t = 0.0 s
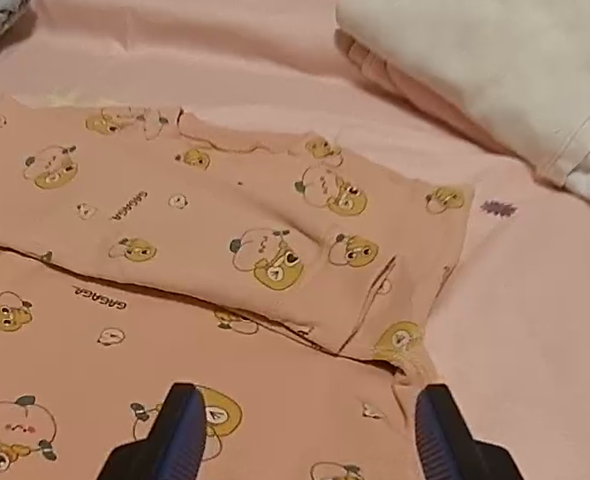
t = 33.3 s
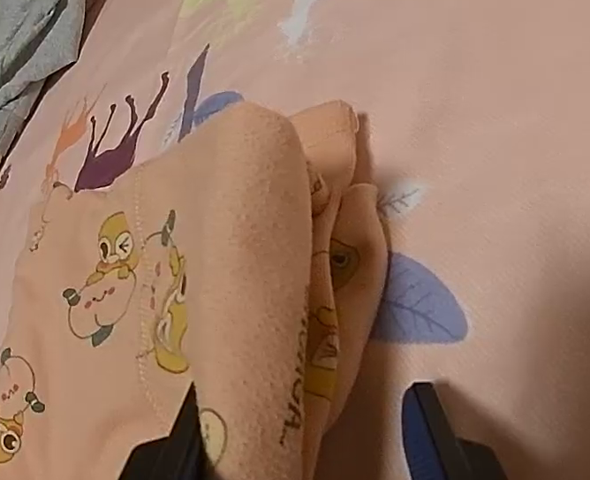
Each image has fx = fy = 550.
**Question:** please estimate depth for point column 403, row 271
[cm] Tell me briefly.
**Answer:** The camera is 14.1 centimetres from point column 403, row 271.

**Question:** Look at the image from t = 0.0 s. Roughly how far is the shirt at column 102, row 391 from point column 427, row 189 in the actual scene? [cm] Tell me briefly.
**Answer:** About 25.1 centimetres, straight-line.

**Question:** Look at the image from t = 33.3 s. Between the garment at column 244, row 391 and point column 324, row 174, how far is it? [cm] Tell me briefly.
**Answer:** ~7.5 centimetres

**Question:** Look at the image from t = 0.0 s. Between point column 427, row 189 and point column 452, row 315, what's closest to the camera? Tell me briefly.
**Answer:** Point column 452, row 315 is nearer the lens.

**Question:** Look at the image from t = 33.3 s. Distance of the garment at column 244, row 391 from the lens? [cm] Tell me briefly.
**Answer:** Roughly 10.0 centimetres from the viewpoint.

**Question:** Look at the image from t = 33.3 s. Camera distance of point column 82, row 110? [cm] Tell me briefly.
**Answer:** The camera is 34.8 centimetres from point column 82, row 110.

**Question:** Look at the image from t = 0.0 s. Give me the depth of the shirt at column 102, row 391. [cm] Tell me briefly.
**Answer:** Around 22.7 centimetres.

